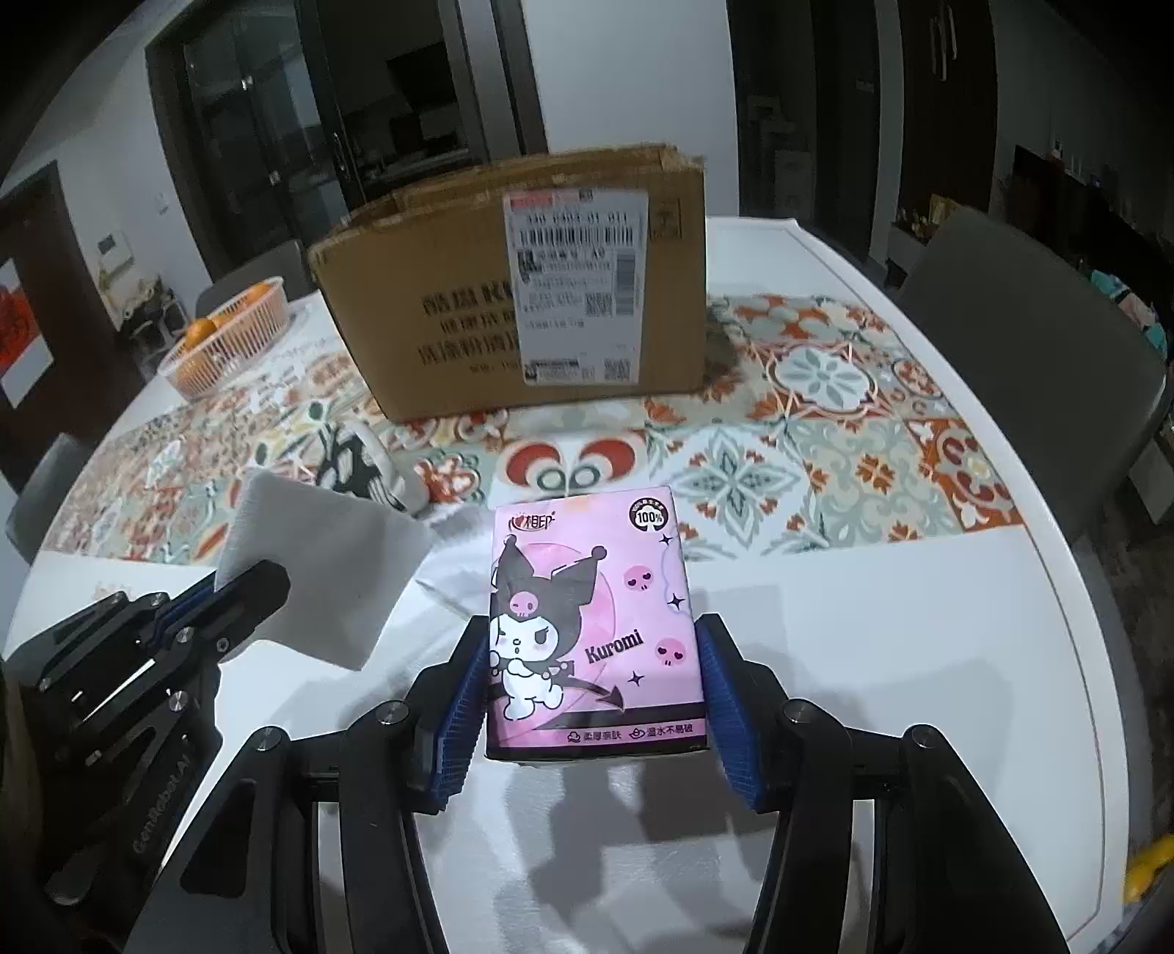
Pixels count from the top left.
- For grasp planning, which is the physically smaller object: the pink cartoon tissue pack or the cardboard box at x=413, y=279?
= pink cartoon tissue pack
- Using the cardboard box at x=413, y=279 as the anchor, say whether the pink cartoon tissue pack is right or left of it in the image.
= right
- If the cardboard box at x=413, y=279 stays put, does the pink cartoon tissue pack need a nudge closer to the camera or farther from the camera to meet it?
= farther
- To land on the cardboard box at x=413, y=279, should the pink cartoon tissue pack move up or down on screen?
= up
